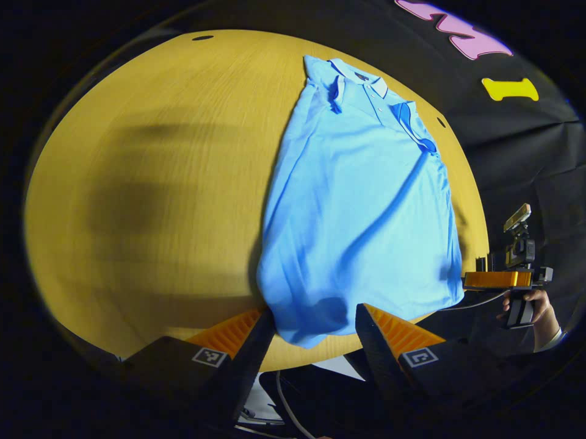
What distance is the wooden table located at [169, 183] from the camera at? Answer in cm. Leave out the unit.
13.6

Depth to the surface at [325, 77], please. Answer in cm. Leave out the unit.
24.2

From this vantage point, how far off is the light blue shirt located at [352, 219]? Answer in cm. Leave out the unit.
19.1

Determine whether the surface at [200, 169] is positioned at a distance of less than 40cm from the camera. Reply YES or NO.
YES

